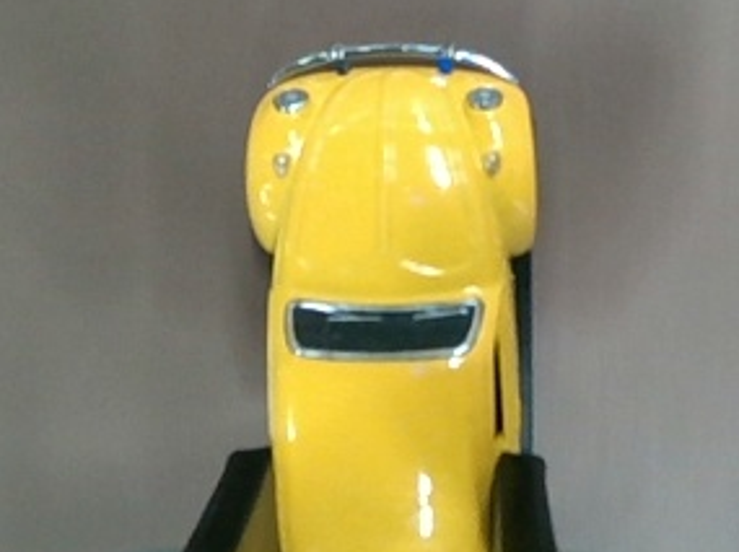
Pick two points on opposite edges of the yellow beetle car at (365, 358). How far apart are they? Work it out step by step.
Physical size ~ 4.1 cm
Endpoints: (268, 358), (527, 358)
Apparent size = 527 - 268 = 259 px
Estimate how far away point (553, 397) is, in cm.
17.8
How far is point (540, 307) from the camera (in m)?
0.176
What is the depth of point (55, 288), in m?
0.177
